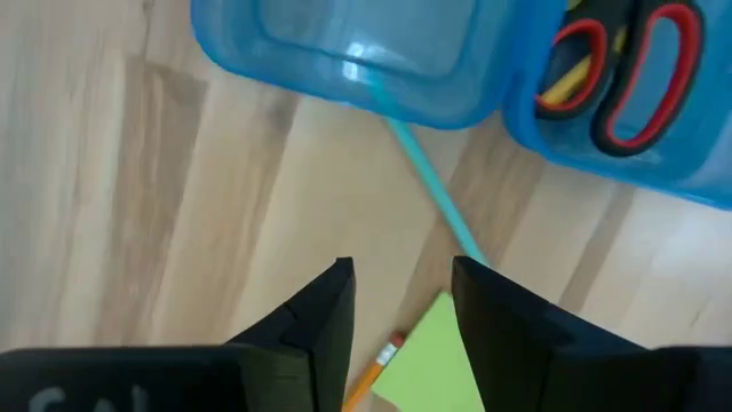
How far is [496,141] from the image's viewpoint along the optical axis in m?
0.20

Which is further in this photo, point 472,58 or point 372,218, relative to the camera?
point 372,218

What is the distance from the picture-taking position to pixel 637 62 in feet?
0.53

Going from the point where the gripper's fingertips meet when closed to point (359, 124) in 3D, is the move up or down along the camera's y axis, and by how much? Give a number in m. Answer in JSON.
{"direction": "up", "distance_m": 0.063}

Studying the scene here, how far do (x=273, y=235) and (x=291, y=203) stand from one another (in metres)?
0.02

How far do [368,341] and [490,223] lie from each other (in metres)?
0.10

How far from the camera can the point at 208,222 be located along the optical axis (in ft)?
0.64

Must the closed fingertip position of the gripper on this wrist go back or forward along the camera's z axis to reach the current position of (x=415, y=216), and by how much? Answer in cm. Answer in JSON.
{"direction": "forward", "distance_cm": 9.3}

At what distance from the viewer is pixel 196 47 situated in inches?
6.90

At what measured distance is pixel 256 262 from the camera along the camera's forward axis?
20.3cm

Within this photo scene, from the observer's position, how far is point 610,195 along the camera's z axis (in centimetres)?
20.7

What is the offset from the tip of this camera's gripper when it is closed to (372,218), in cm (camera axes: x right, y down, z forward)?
(-0.9, -1.5, 9.2)

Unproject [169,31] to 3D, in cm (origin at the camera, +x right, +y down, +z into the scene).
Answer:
(-9.4, -8.4, 17.3)

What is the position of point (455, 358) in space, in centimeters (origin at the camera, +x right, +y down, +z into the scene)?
(5.1, 8.8, 21.8)

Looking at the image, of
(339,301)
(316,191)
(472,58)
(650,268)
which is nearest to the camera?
(339,301)

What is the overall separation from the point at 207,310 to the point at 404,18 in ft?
0.61

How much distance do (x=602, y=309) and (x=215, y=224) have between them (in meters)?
0.23

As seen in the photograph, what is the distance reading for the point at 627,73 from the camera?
0.534 feet

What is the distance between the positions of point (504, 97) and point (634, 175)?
0.283ft

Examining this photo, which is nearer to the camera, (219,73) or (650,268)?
(219,73)

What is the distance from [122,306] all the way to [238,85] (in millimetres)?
137

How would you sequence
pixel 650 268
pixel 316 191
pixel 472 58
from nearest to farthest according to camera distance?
pixel 472 58
pixel 316 191
pixel 650 268

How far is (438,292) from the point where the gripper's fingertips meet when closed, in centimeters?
11.3

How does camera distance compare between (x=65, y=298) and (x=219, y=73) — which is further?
(x=65, y=298)

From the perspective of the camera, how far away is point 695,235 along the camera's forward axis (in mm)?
217

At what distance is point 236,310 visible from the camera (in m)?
0.21

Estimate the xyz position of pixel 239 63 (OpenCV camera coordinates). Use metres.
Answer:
(-0.060, -0.068, 0.171)
